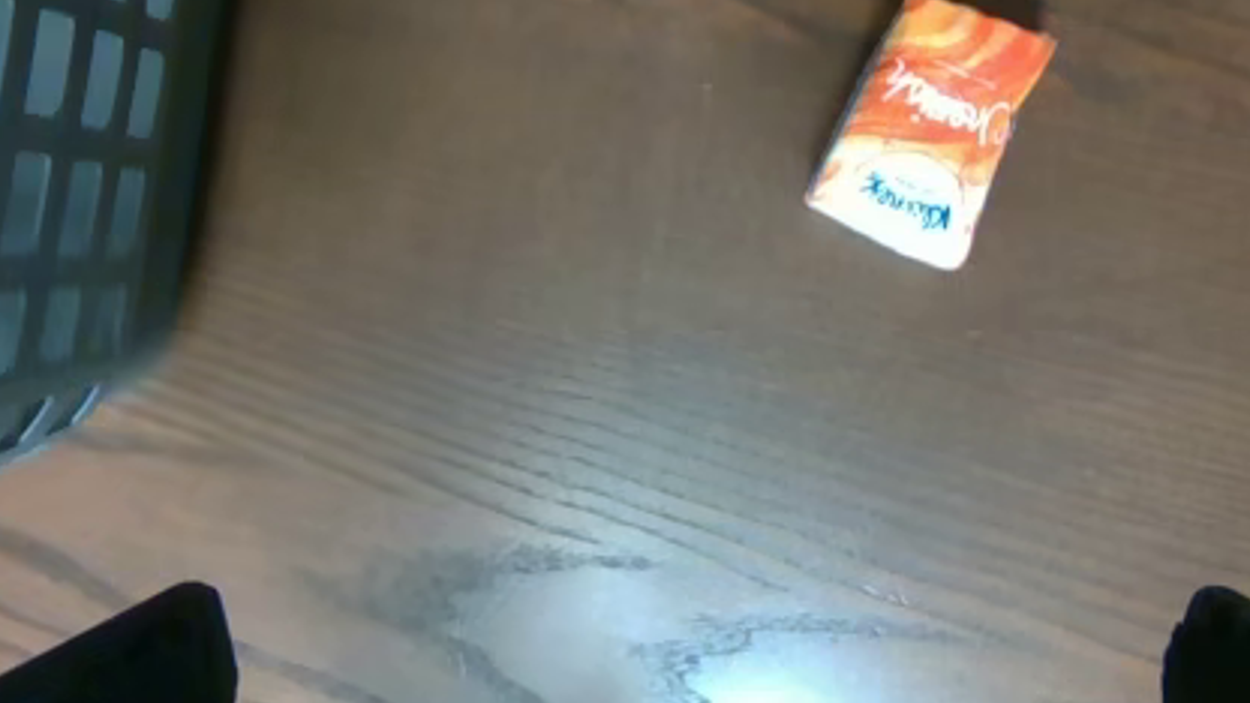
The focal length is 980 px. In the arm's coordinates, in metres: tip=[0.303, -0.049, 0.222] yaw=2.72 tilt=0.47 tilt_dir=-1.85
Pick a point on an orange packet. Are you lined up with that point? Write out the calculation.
Orange packet: pixel (899, 187)
Where the gripper would land: (741, 401)
Offset right in the image ≈ 0.046 m
Offset up in the image ≈ 0.068 m
Image right, in the arm's axes = (cos(yaw), sin(yaw)) = (cos(2.72), sin(2.72)) = (-0.912, 0.409)
Image up, in the arm's axes = (-sin(yaw), cos(yaw)) = (-0.409, -0.912)
Move = offset right * image right + offset up * image up = 0.046 * (-0.912, 0.409) + 0.068 * (-0.409, -0.912) = (-0.070, -0.043) m
New position = tip + move = (0.303, -0.049) + (-0.070, -0.043) = (0.233, -0.092) m
Length of the move = sqrt((-0.070)^2 + (-0.043)^2) = 0.082 m
Lined up (within 0.02 m)? 0.082 >= 0.02, so no
